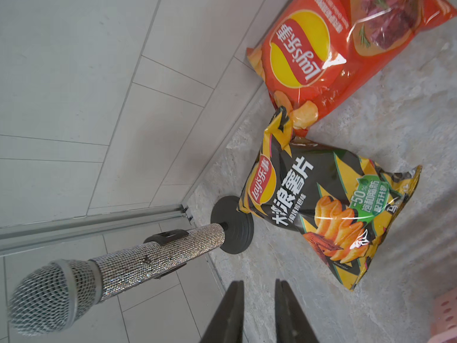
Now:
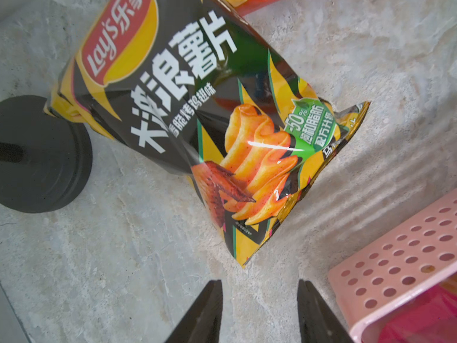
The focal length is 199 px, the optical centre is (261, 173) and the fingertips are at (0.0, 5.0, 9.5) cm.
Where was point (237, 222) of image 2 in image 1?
[334, 261]
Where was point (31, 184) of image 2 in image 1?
[232, 240]
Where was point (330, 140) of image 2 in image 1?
[386, 206]
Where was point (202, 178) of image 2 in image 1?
[308, 240]
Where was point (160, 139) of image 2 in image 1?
[285, 220]
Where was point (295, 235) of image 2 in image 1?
[392, 267]
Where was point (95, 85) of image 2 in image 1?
[256, 204]
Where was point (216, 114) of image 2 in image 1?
[308, 208]
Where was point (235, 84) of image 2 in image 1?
[315, 187]
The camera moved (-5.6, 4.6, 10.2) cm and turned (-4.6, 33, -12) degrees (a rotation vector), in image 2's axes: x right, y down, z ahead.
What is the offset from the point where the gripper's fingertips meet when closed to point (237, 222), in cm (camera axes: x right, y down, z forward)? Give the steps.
Match in image 1: (334, 261)
Lens distortion: small, but non-square pixels can throw off triangulation
Depth by eye ≈ 12.7 cm
Right of the camera ≈ -1.5 cm
Down from the camera ≈ 2.9 cm
From the fingertips = (right, down, depth) - fingertips = (-1.5, 2.9, 12.7) - (0.0, 5.0, 9.5) = (-1.5, -2.1, 3.2) cm
Between the fingers? no
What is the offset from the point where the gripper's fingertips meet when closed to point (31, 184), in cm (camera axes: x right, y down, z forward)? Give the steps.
Match in image 1: (232, 240)
Lens distortion: small, but non-square pixels can throw off triangulation
Depth by eye ≈ 19.4 cm
Right of the camera = (x - centre x) × depth / focal length = (31 - 261) × 19.4 / 199 = -22.4 cm
Down from the camera = (y - centre y) × depth / focal length = (184 - 173) × 19.4 / 199 = 1.1 cm
From the fingertips = (right, down, depth) - fingertips = (-22.4, 1.1, 19.4) - (0.0, 5.0, 9.5) = (-22.4, -3.9, 9.9) cm
Between the fingers? no
